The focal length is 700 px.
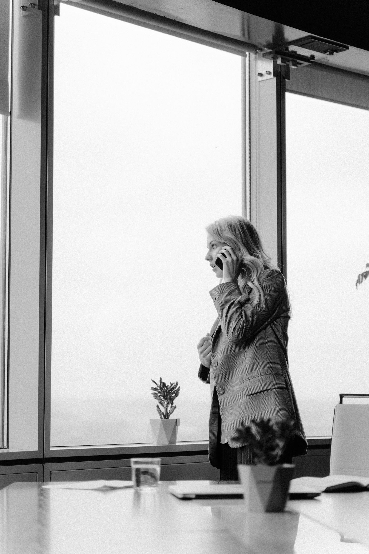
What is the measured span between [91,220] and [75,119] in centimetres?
53

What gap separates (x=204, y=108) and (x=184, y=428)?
6.01 ft

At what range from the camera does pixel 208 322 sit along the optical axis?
402 cm

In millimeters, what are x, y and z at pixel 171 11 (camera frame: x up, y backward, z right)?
(1435, -3797, -71)

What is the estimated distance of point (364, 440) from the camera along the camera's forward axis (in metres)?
2.77

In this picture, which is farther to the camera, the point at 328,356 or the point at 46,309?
the point at 328,356

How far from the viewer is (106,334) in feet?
11.9

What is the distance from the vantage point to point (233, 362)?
2842 millimetres

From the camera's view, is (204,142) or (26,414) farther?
(204,142)

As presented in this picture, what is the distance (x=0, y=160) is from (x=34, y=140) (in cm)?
21

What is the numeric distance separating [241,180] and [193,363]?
3.82 ft

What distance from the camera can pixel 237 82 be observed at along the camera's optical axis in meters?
4.29

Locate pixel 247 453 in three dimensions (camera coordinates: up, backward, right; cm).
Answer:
(-67, -268, 24)

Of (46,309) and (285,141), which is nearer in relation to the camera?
(46,309)

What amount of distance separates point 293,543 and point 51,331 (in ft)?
7.47

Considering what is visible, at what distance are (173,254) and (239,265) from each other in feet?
3.25

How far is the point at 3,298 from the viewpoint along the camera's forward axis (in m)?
3.42

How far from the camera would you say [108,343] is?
365cm

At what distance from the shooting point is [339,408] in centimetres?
291

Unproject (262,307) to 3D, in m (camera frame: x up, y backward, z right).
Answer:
(-0.12, -2.77, 0.31)

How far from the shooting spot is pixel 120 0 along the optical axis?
369 centimetres
